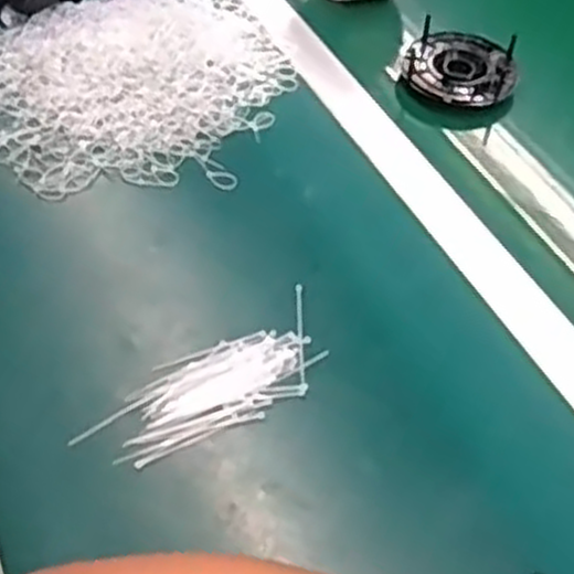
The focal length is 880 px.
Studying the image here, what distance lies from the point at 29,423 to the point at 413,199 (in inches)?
12.40

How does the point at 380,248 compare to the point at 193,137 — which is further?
the point at 193,137

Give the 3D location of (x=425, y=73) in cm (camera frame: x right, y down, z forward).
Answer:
(11.7, -18.1, 73.6)

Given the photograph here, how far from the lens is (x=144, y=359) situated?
23.22 inches

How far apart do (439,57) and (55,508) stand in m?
0.48

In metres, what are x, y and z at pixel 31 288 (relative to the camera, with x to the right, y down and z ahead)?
(-0.177, 0.001, 0.614)

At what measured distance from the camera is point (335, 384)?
561 mm

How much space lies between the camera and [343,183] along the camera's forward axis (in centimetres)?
67.0

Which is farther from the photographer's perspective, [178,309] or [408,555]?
[178,309]

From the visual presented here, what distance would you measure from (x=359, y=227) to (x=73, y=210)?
0.697 ft

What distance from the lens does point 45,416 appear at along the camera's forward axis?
548 millimetres

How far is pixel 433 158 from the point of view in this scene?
2.299 ft

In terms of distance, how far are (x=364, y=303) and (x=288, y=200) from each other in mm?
110

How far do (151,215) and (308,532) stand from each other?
0.873 feet

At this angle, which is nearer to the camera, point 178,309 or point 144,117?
point 178,309

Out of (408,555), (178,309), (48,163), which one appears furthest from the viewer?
(48,163)

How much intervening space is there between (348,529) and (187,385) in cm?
13.0

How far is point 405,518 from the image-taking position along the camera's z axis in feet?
1.67

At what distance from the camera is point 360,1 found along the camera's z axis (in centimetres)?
84.3

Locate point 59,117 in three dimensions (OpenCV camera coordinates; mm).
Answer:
(-183, -136, 702)

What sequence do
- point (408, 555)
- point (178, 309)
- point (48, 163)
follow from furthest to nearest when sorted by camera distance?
point (48, 163) > point (178, 309) > point (408, 555)

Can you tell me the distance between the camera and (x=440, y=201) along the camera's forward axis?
664 mm

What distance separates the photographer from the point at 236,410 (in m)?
0.55
